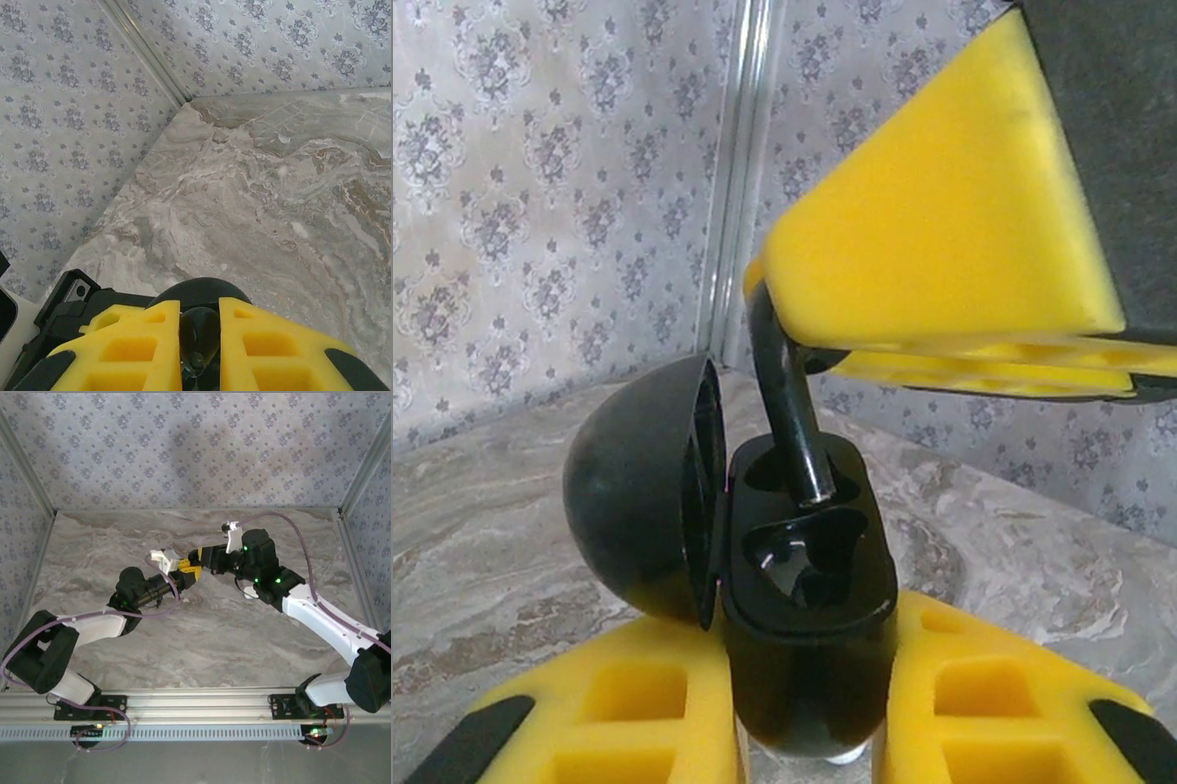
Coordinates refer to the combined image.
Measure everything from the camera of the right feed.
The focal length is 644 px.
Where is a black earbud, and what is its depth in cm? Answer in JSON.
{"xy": [790, 408], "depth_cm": 8.3}
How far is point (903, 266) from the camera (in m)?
0.07
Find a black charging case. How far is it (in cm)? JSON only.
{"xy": [808, 629], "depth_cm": 6.6}
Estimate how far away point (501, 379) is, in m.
0.60
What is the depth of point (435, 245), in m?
0.50
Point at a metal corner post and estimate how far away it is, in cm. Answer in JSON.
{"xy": [741, 148], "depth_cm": 75.8}
